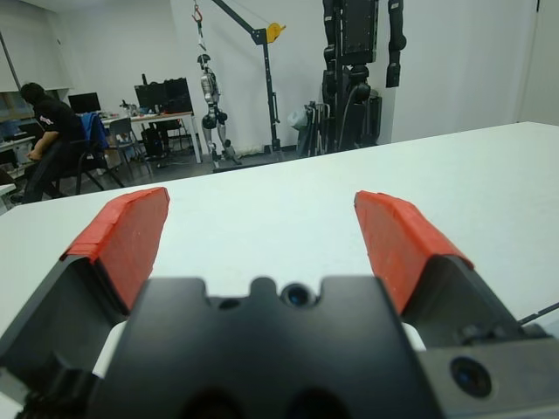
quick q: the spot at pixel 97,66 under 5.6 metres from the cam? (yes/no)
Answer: Yes
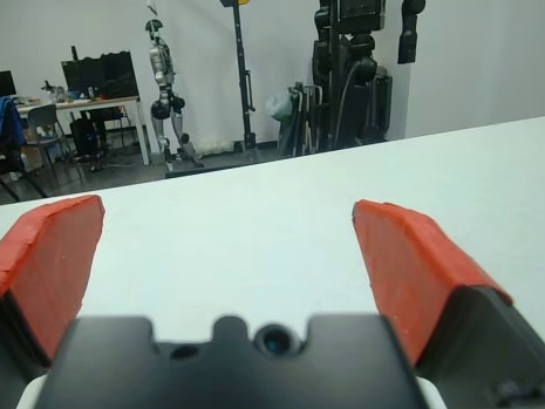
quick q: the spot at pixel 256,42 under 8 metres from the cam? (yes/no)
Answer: Yes
